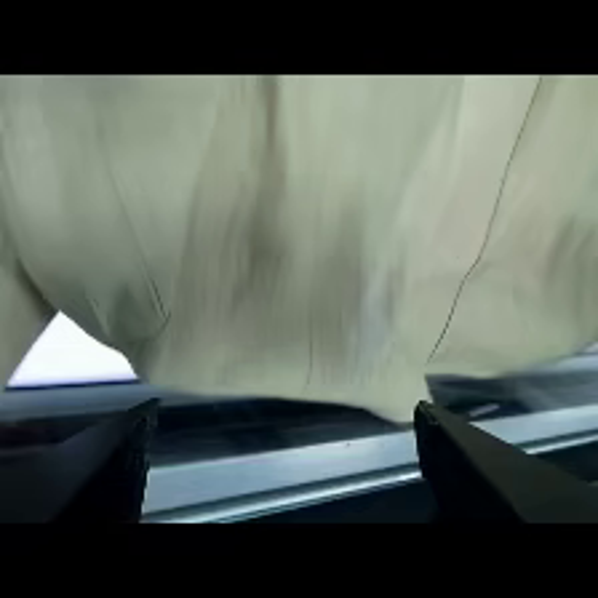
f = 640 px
Prompt: Estimate the camera's range to point (41, 407).
Response: 240 millimeters

Prompt: please estimate depth for point (303, 481)
Response: 344 millimeters

Prompt: What's the range from the camera to point (177, 337)?
Response: 256 millimeters

Prompt: how far between point (25, 441) and point (329, 415)
Response: 154 millimeters

Prompt: I'm trying to tell which is farther from the camera, point (25, 441) or point (404, 468).
Response: point (404, 468)

